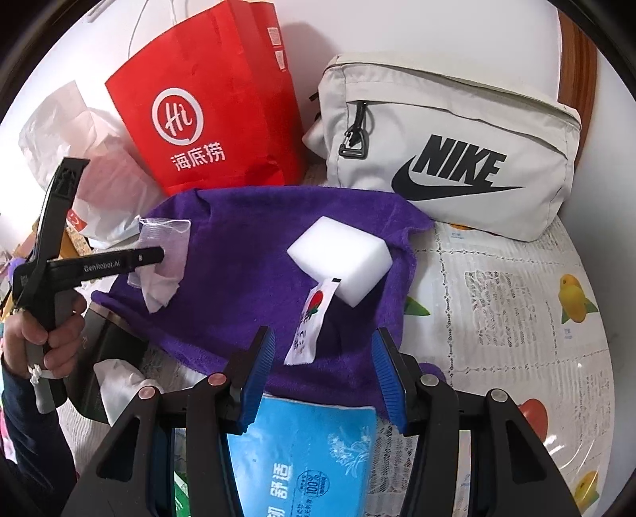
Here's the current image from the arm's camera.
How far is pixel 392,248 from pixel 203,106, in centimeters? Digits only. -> 25.3
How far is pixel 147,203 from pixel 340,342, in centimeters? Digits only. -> 38.3
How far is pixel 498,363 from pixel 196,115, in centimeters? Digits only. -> 39.5
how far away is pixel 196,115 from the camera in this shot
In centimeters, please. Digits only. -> 21.4
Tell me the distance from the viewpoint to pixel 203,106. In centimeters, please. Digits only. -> 20.5
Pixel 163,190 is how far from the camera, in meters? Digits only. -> 0.332
